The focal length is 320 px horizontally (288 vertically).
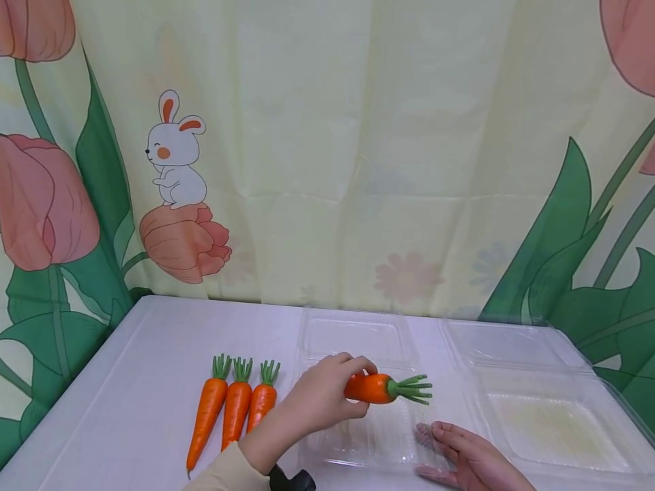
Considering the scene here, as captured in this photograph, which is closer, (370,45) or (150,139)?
(370,45)

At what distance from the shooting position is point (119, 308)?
2.279 feet

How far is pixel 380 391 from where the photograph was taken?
450 mm

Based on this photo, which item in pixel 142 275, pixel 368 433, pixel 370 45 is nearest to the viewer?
pixel 370 45

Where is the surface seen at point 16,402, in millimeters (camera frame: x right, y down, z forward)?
(-506, 283, 463)

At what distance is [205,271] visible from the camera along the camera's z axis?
2.480ft

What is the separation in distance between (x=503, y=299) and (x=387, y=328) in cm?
27.0

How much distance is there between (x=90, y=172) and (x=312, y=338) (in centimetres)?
61.1

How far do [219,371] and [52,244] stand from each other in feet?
1.380

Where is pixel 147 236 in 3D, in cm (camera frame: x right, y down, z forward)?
(-40.5, -2.3, 67.4)

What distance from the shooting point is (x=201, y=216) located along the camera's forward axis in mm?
683

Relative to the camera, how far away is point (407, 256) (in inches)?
28.15

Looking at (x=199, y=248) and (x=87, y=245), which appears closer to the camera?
(x=87, y=245)

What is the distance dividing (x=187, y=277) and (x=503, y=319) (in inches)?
29.50

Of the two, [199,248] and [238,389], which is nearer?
[238,389]

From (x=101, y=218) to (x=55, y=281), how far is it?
7.39 inches

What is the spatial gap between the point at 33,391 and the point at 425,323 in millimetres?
775

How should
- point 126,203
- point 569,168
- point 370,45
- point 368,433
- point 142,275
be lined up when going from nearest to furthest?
point 370,45 → point 368,433 → point 569,168 → point 126,203 → point 142,275

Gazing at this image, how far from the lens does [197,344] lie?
2.174ft

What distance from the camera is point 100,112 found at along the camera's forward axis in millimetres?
558

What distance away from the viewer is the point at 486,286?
75.2cm

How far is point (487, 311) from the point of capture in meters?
0.786

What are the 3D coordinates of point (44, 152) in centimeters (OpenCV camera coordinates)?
(-50.1, -18.2, 51.0)
